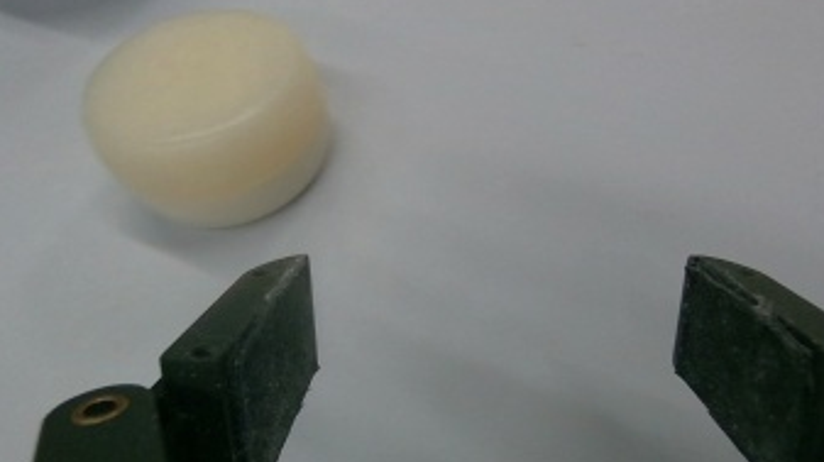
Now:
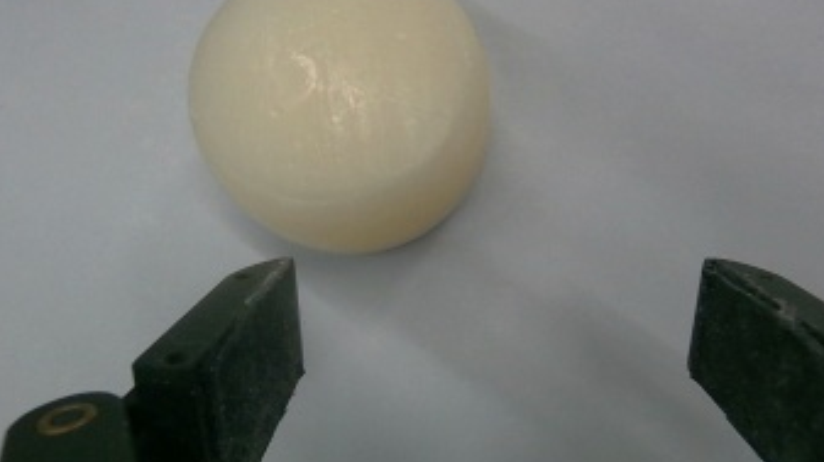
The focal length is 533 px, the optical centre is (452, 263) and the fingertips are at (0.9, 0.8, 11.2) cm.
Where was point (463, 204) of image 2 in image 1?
[317, 188]
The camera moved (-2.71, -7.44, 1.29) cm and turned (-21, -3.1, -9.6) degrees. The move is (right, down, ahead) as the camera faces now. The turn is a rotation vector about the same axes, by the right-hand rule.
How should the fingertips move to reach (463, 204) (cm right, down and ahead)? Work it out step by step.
Same point in image 1: (317, 188)
Lens distortion: small
With the camera's turn undone = (317, 188) rotated by (21, 3.1, 9.6) degrees = (365, -53)
Disparity in y = -53 - 204 = -257 px
Pixels from centre = -53 - 263 = -316 px
Depth = (focal length · move down - pixels from centre · move ahead) / disparity = (533 · (-7.44) - (-316) · 1.29) / (-257) = (-3965.52 - (-407.64)) / (-257) = -3557.88 / (-257) = 13.8 cm
Right of the camera = (x - centre x) · depth / focal length = (463 - 452) · 13.8 / 533 = 0.3 cm
Down from the camera = (y - centre y) · depth / focal length = (204 - 263) · 13.8 / 533 = -1.5 cm
Offset = (right, down, depth) - fingertips = (0.3, -1.5, 13.8) - (0.9, 0.8, 11.2) = (-0.6, -2.3, 2.6) cm
If I closed now, would that point be between the fingertips? no
